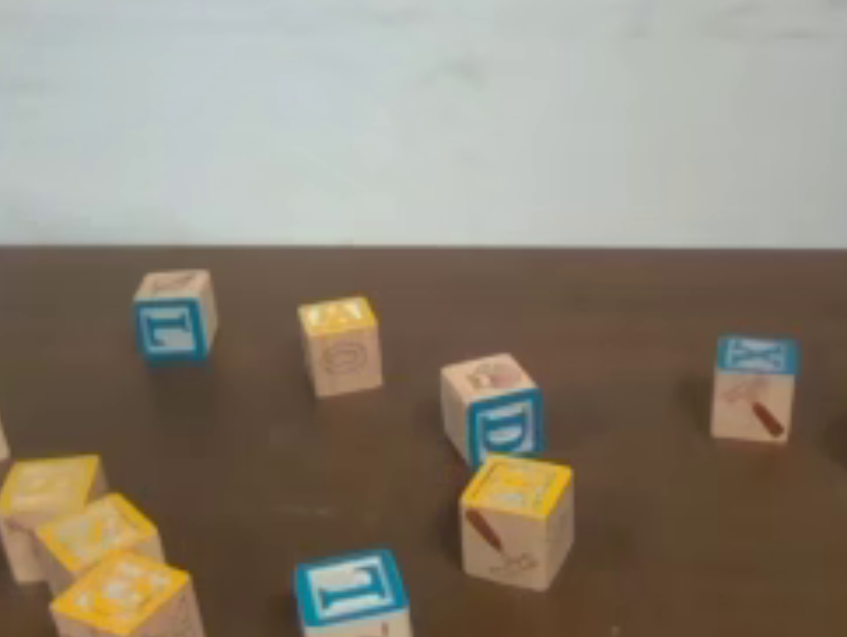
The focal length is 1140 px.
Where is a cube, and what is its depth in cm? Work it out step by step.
Position in the image: (348, 586)
Endpoints: (307, 636), (406, 617)
Size in pixels = √((406 − 307)² + (636 − 617)²) = 101 px
True size ≈ 2.9 cm
Distance = focal length × true size ÷ size in pixels = 1140 × 2.9 ÷ 101 = 32.7 cm
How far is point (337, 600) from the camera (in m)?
0.331
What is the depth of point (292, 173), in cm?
63.6
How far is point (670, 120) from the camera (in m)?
0.602
